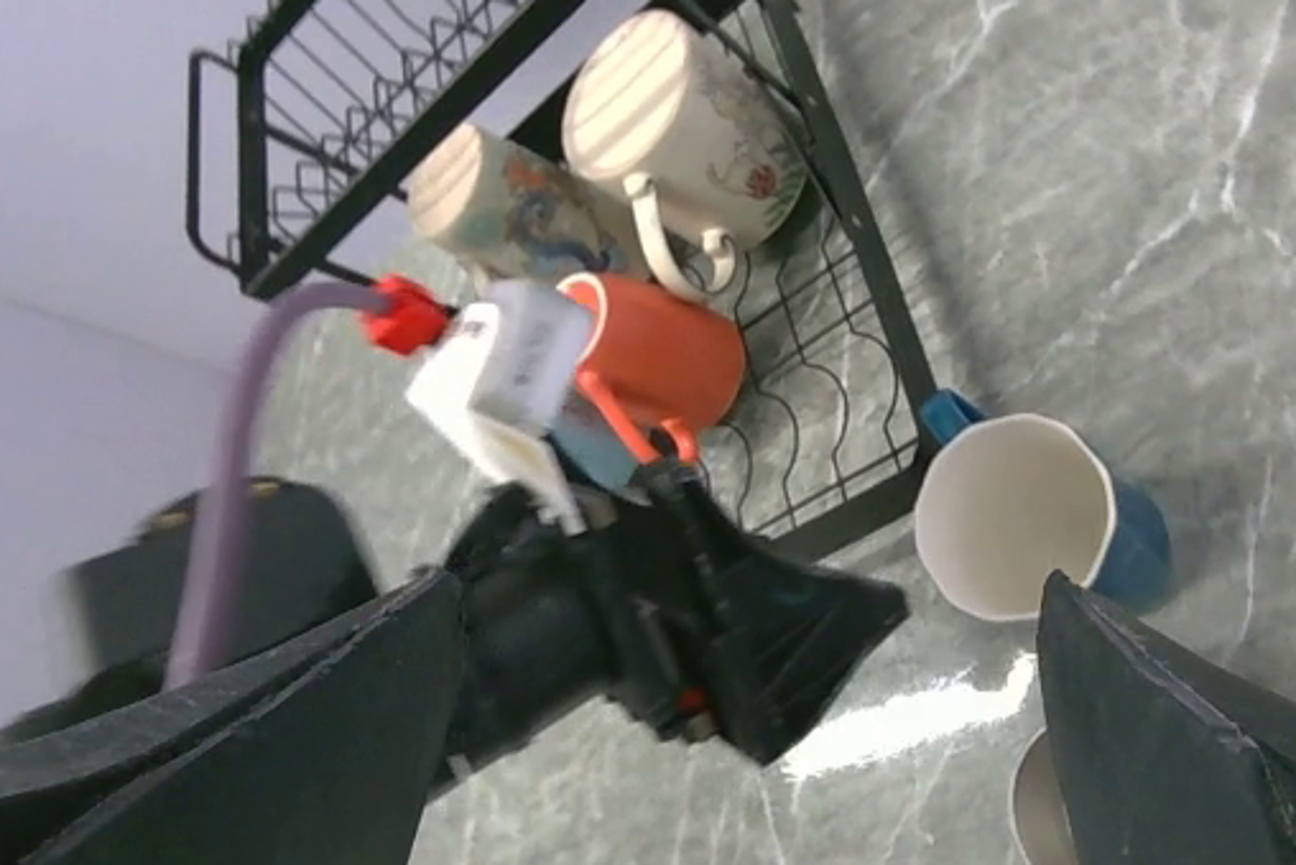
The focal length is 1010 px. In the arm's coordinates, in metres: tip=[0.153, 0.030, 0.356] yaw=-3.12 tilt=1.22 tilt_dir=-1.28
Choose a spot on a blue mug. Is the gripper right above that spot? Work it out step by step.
Blue mug: at (1029, 516)
Going straight down, the gripper lands at: (1269, 699)
Gap right in the picture ~ -0.064 m
Gap up in the picture ~ 0.071 m
Picture right, in the arm's axes = (cos(yaw), sin(yaw)) = (cos(-3.12), sin(-3.12)) = (-1.000, -0.022)
Picture up, in the arm's axes = (-sin(yaw), cos(yaw)) = (0.022, -1.000)
Move = gap right * picture right + gap up * picture up = -0.064 * (-1.000, -0.022) + 0.071 * (0.022, -1.000) = (0.066, -0.070) m
New position = tip + move = (0.153, 0.030) + (0.066, -0.070) = (0.219, -0.040) m
Length of the move = sqrt(0.066**2 + (-0.070)**2) = 0.096 m
Lined up (within 0.02 m)? 0.096 >= 0.02, so no
